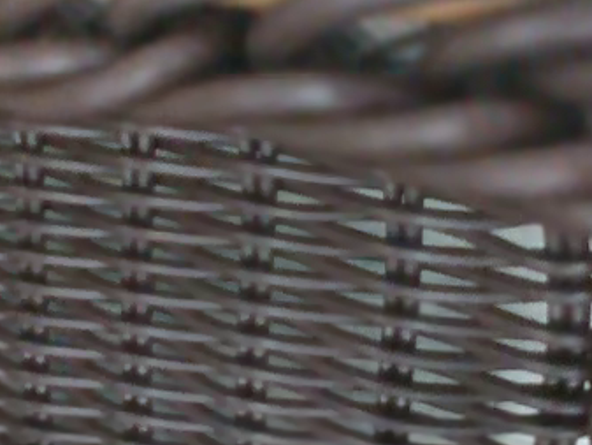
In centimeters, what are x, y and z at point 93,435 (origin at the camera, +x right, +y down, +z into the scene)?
(-4.1, 4.3, 21.4)

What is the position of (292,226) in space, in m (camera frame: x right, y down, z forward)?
(-0.001, 0.001, 0.193)

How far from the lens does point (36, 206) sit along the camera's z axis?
0.203 meters

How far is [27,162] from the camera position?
0.202 meters

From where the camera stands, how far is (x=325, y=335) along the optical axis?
0.641 ft

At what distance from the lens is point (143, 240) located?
199mm

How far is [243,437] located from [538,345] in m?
0.058

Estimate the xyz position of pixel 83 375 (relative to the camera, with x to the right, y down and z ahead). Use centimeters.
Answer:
(-4.3, 3.1, 21.1)

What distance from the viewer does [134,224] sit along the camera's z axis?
19.9 centimetres

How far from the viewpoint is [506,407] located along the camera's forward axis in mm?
191

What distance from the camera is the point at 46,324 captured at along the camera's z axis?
0.690 feet

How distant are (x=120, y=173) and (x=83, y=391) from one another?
0.047m

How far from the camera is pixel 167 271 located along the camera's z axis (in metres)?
0.200

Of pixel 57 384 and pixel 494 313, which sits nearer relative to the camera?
pixel 494 313

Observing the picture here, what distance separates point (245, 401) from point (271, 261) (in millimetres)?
28

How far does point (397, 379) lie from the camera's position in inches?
7.65

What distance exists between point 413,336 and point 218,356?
0.122 ft

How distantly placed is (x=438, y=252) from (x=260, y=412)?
46mm
